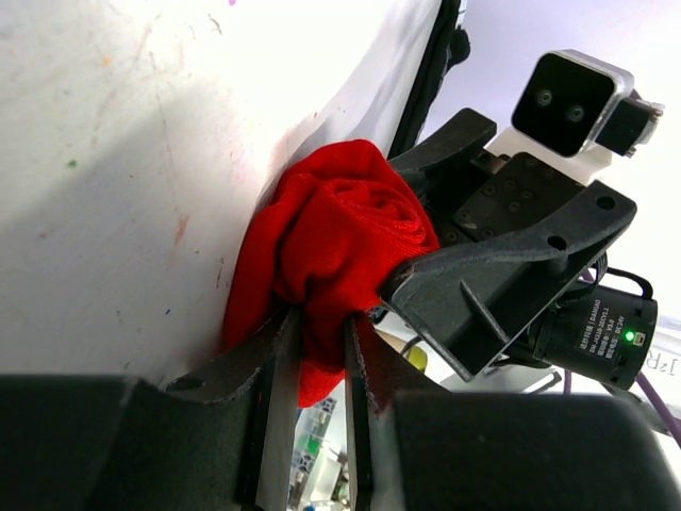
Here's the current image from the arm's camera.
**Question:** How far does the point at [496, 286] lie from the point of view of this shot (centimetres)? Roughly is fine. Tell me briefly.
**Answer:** Close to 17 centimetres.

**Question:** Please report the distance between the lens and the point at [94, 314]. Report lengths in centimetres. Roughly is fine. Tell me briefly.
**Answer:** Its depth is about 6 centimetres.

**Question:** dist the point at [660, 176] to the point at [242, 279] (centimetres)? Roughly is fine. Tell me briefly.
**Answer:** Just about 64 centimetres.

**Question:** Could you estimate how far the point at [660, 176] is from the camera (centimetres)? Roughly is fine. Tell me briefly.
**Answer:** Maybe 55 centimetres.

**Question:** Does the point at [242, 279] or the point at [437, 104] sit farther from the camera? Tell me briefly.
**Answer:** The point at [437, 104] is the more distant one.

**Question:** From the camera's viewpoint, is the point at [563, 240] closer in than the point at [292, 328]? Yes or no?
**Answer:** no

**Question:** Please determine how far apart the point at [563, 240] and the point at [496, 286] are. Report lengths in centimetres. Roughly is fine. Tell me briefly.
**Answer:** Approximately 3 centimetres.

